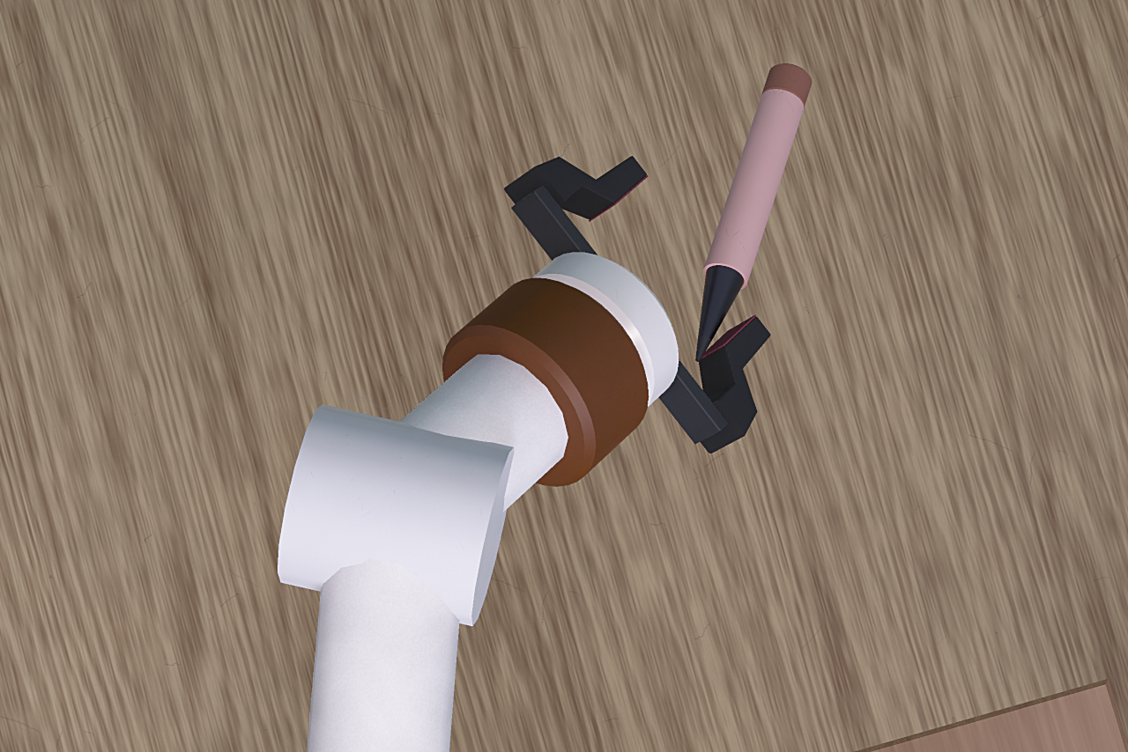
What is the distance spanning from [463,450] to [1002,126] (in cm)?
103.5

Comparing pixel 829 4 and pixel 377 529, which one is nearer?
pixel 377 529

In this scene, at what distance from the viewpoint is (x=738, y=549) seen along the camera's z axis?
2196mm

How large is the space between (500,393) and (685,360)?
0.936 m

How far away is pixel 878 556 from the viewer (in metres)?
2.191

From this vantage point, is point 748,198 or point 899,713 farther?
point 899,713

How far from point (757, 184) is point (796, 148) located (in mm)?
832

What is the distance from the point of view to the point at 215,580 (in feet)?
7.253

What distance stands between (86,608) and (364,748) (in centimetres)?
101.5

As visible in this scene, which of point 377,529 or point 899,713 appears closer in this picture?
point 377,529

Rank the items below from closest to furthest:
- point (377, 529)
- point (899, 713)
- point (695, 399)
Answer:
point (377, 529), point (695, 399), point (899, 713)

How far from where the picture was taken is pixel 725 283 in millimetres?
1376

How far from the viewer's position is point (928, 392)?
7.222 ft

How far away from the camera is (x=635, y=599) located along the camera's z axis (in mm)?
2196

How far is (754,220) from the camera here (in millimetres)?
1390

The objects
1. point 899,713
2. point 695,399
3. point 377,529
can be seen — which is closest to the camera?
point 377,529

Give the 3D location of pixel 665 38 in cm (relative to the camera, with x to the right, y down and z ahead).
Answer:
(6.5, -21.7, 223.6)

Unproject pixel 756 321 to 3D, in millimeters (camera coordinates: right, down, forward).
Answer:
(76, -21, 1373)

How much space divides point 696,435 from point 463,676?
86.2cm

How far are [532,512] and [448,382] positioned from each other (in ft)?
3.012

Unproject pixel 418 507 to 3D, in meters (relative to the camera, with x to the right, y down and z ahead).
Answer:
(-0.052, 0.047, 1.235)

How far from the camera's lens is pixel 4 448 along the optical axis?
2228 millimetres

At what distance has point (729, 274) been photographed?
1.377 m
